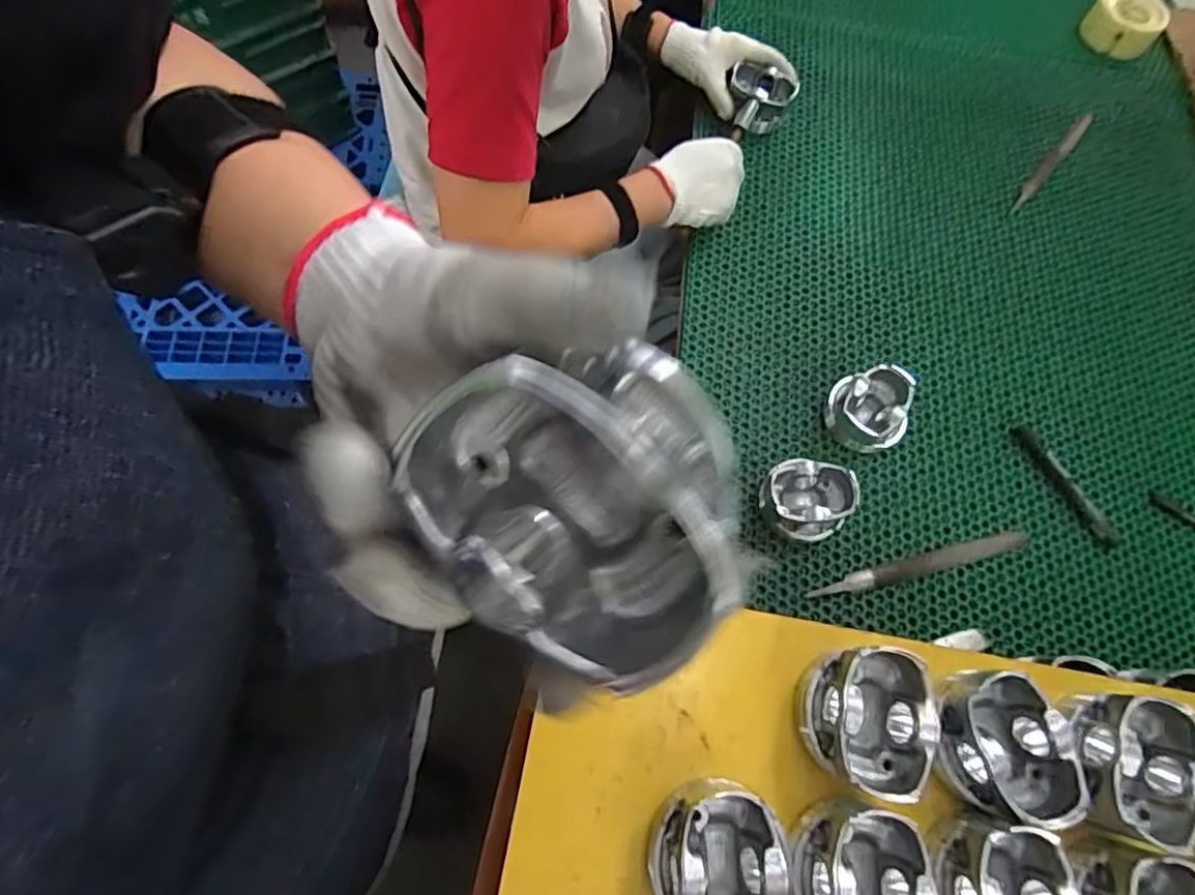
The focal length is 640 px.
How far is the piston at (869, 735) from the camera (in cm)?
39.4
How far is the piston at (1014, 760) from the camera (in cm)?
38.8
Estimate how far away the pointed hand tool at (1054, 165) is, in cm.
85.1
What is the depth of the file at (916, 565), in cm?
62.4
